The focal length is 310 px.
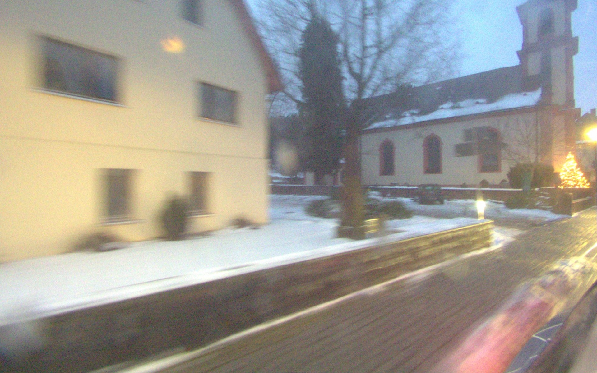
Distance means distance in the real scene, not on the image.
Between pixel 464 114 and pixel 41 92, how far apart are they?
3482 cm

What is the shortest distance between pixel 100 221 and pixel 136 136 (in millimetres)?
2159

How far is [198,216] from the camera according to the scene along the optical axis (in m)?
9.07

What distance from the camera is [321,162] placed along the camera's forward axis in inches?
1350

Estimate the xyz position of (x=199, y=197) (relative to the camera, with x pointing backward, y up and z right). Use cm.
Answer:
(-944, -42, -291)

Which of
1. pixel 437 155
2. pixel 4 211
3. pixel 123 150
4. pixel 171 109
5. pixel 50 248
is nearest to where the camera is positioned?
pixel 4 211

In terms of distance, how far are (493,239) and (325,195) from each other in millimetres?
8254

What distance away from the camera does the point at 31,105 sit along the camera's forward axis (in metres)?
6.28

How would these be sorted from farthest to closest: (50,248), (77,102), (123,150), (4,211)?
(123,150)
(77,102)
(50,248)
(4,211)

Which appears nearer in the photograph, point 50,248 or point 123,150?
point 50,248

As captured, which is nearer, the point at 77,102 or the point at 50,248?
the point at 50,248

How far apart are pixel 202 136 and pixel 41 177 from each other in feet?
13.1

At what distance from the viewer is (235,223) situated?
32.7ft

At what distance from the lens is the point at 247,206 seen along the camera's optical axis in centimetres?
1052

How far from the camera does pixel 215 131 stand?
9.63 meters

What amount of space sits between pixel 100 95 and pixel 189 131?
2311mm

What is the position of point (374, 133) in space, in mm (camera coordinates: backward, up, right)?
(-39750, 6084, 10324)

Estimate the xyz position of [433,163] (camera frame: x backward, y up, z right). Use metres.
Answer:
(-35.21, 2.17, 15.82)

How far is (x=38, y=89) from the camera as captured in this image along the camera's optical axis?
636 centimetres

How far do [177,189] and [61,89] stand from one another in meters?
3.36

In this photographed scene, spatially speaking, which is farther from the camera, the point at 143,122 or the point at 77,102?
the point at 143,122

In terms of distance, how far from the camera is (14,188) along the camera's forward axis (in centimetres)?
605

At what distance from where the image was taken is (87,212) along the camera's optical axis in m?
6.98
